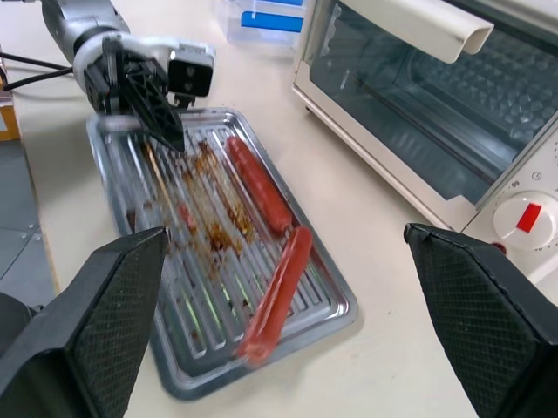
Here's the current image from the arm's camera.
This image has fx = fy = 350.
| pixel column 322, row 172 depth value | 38 centimetres |
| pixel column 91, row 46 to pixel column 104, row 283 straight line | 27 centimetres |
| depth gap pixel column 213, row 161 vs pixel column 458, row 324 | 25 centimetres |
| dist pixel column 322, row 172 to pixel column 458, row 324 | 31 centimetres |
